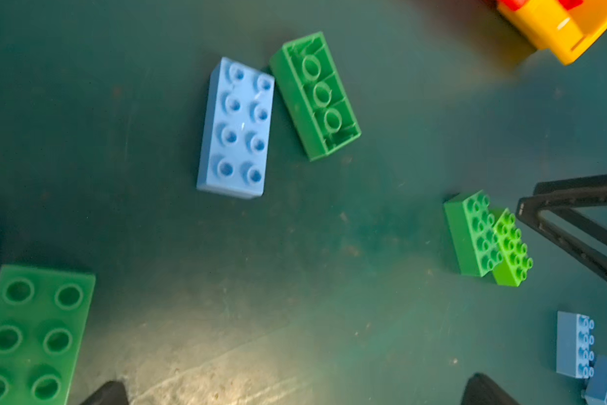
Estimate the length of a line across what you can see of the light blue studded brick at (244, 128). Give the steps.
Real span ≈ 3.5 cm
Edge pixels: (204, 124), (269, 132)
Apparent span = √((269 − 204)² + (132 − 124)²) = 65 px
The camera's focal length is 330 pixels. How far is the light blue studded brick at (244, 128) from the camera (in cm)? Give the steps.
Depth = focal length × real span / apparent span = 330 × 3.5 / 65 = 17.8 cm
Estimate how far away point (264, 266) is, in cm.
19.9
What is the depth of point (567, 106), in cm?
43.6
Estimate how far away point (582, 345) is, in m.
0.37
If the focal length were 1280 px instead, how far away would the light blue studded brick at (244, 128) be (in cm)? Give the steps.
Depth = focal length × real span / apparent span = 1280 × 3.5 / 65 = 68.9 cm
